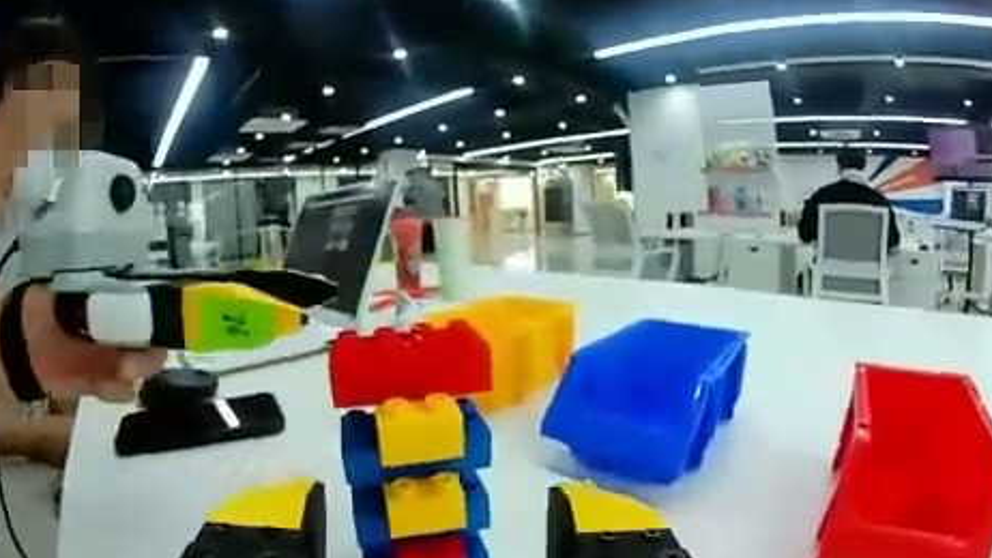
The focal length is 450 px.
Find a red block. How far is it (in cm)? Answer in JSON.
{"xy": [421, 361], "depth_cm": 17.1}
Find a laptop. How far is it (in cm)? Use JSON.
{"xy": [342, 226], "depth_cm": 76.9}
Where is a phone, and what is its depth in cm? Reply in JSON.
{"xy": [213, 421], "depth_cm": 37.0}
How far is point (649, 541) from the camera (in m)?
0.07
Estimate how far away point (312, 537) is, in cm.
8.2
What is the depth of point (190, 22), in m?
2.93
